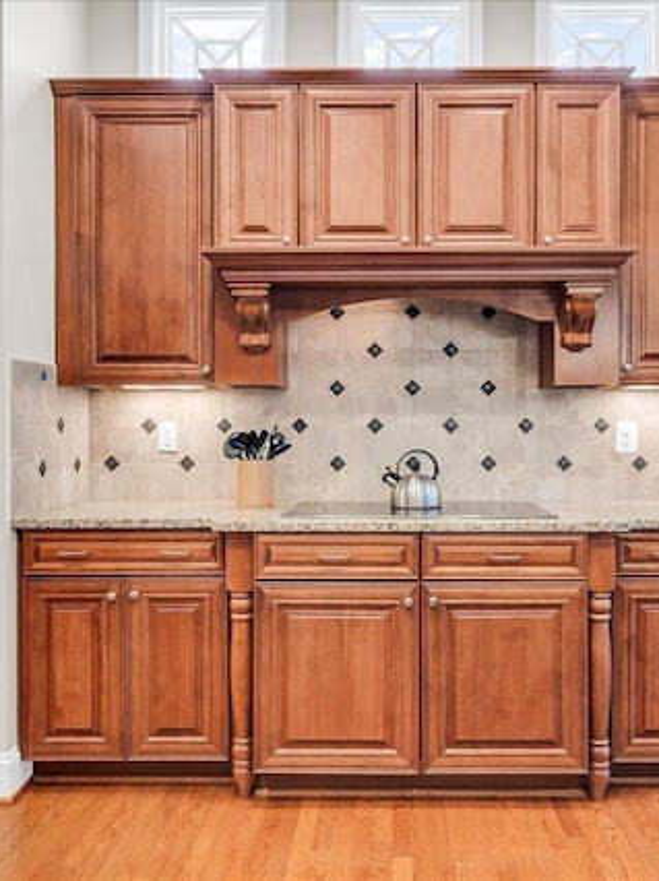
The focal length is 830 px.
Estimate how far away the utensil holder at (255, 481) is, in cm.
318.9
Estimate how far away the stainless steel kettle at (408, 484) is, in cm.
304.3
